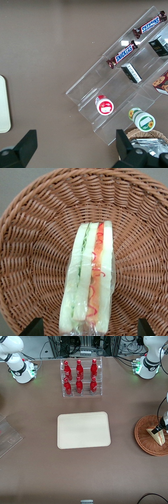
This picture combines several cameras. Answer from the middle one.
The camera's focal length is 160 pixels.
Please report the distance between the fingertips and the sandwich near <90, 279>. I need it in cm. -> 4.2 cm, roughly.
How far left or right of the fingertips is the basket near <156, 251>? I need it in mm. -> Close to 95 mm to the right.
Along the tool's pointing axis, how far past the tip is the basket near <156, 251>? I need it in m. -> The basket near <156, 251> is 0.099 m ahead.
